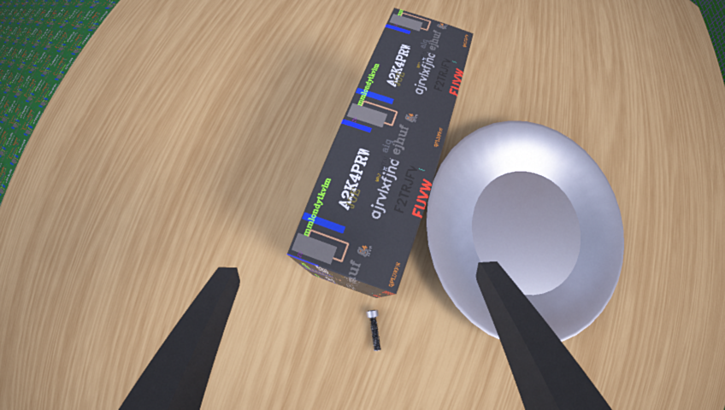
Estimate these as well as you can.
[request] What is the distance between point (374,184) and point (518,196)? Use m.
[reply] 0.179
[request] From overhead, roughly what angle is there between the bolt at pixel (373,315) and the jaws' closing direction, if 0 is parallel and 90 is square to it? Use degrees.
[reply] 84
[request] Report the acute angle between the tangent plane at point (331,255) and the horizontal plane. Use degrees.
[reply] 0
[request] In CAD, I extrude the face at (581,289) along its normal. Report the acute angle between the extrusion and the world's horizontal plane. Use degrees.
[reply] 67
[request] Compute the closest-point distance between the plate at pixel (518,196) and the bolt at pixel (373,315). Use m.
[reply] 0.051
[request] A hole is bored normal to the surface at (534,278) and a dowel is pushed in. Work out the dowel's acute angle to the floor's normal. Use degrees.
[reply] 0
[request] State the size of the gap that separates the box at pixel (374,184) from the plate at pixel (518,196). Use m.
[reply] 0.012
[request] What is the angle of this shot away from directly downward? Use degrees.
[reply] 16
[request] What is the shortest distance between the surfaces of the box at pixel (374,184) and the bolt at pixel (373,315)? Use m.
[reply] 0.009
